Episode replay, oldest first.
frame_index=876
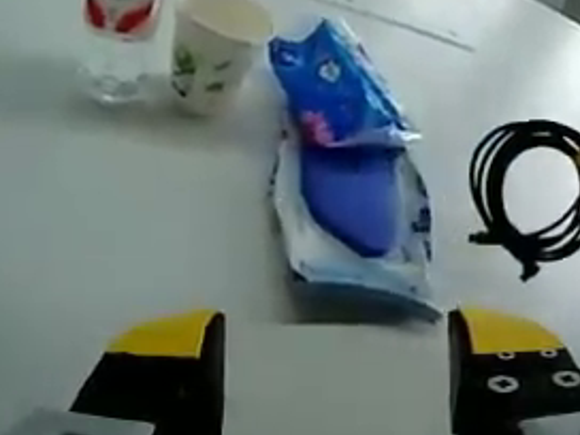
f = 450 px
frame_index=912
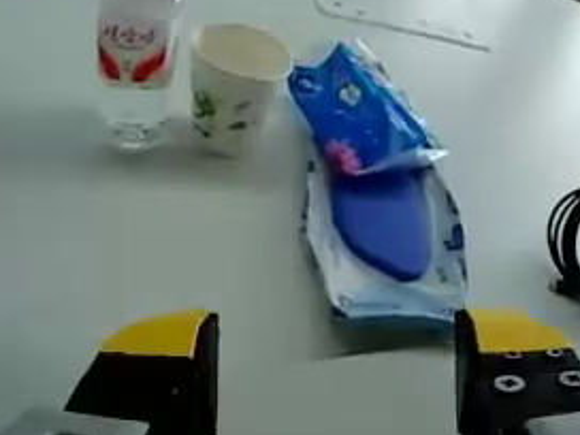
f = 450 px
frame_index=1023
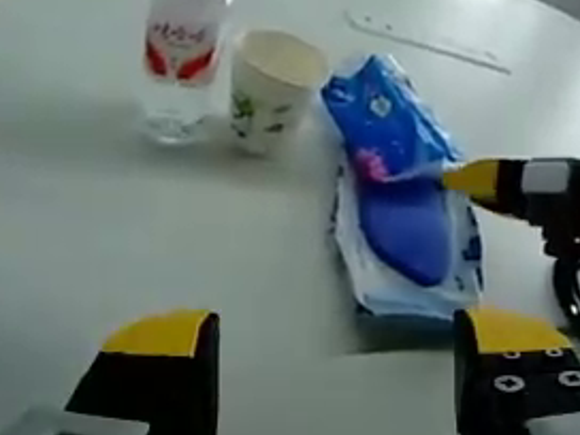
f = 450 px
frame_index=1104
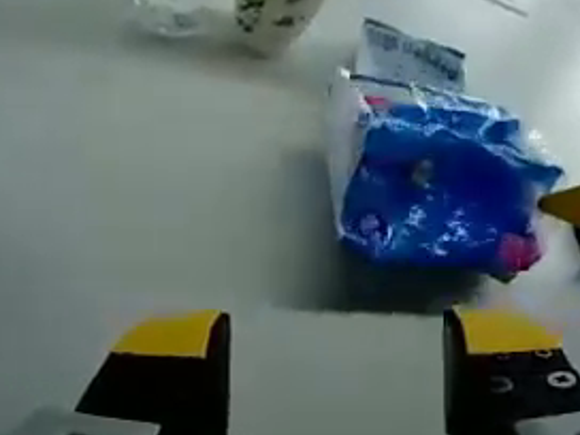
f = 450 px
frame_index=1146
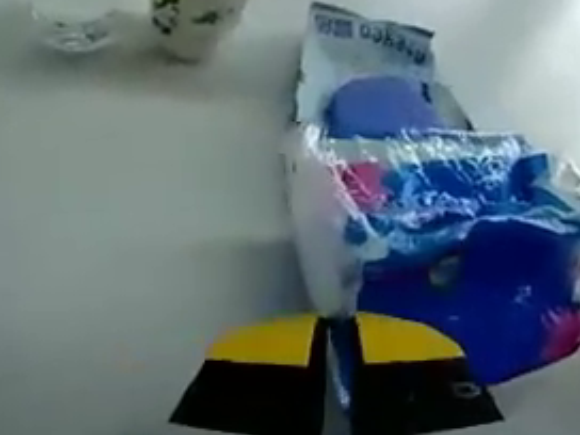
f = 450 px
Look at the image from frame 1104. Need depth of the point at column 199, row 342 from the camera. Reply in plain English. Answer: Estimated at 10.3 cm.
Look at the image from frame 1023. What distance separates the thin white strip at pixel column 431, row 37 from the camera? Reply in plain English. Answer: Close to 61.5 cm.
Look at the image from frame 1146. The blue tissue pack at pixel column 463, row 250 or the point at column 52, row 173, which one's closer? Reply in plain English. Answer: It looks like the blue tissue pack at pixel column 463, row 250 is nearer.
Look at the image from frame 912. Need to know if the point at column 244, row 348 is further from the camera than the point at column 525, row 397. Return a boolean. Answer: true
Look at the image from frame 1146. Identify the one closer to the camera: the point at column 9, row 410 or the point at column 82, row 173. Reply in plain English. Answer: The point at column 9, row 410 is nearer.
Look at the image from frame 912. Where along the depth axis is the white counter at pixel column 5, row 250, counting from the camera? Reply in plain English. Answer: Depth: 23.7 cm.
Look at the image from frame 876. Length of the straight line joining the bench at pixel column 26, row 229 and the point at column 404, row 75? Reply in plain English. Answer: ~42.5 cm
